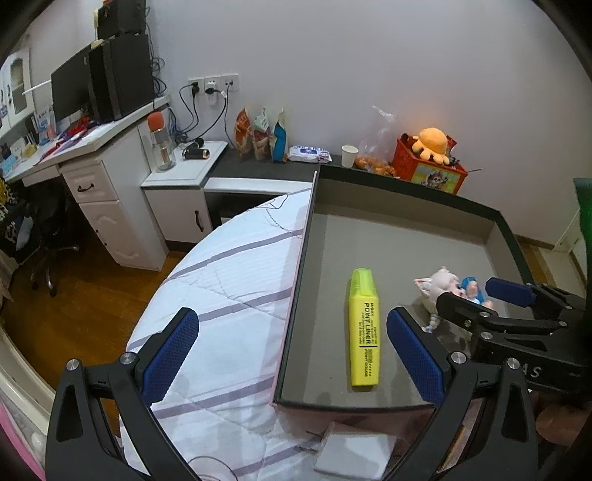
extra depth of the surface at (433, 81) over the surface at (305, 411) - 0.552 m
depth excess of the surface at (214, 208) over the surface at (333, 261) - 0.687 m
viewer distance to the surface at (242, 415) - 0.129 m
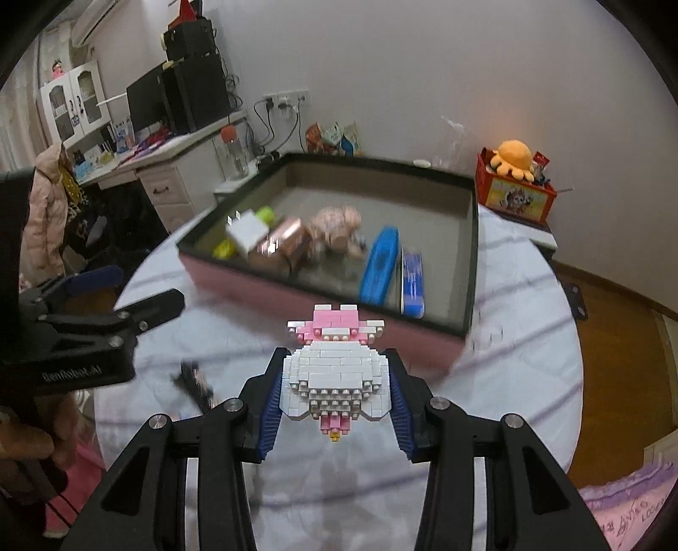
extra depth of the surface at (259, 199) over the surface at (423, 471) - 0.204 m
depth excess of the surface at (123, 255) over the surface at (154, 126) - 0.199 m
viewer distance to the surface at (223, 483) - 0.044 m
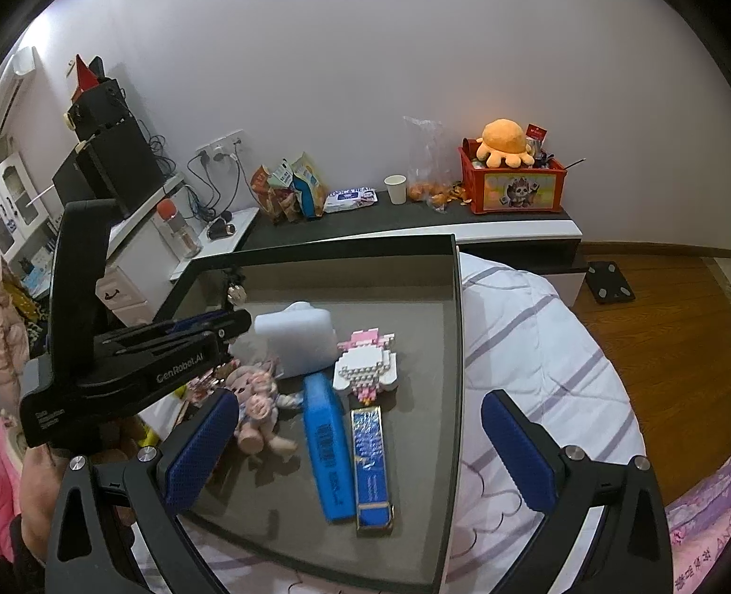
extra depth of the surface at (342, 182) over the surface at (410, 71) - 0.335 m
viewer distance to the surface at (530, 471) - 0.065 m
